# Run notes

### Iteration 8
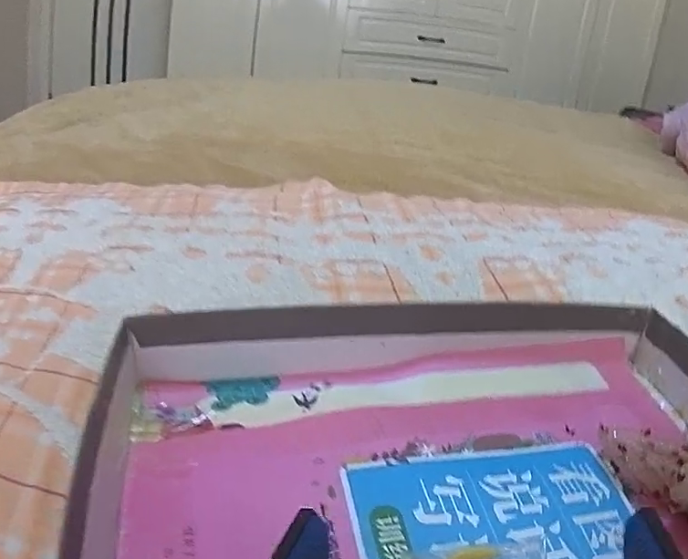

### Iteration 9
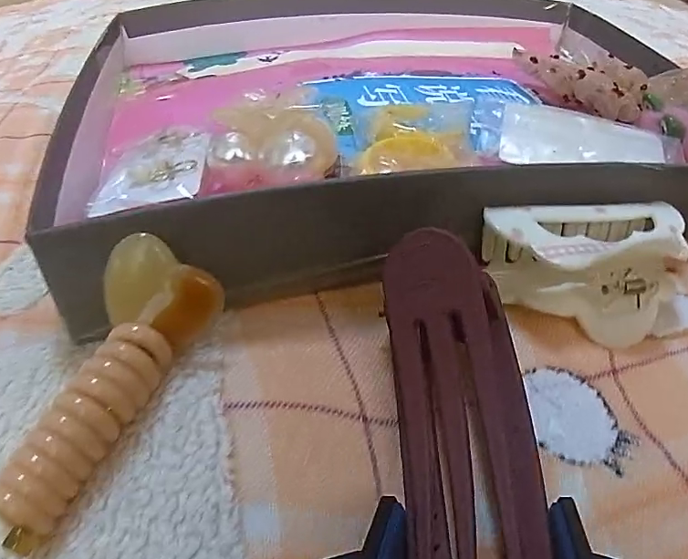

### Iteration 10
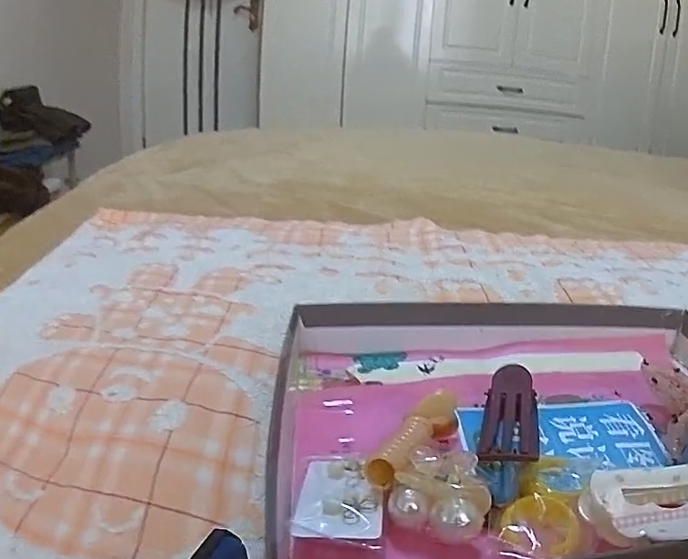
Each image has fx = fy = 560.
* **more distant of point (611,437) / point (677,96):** Point (677,96)
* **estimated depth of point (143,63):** 3080 mm
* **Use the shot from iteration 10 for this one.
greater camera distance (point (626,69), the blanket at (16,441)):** Point (626,69)
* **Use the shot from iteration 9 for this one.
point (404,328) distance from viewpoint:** 131 mm
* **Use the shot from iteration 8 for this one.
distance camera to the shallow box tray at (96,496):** 180 mm
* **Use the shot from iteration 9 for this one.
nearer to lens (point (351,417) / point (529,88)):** Point (351,417)
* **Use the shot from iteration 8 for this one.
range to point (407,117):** 1050 mm
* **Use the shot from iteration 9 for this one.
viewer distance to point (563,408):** 132 mm
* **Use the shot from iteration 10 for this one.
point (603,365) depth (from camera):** 370 mm
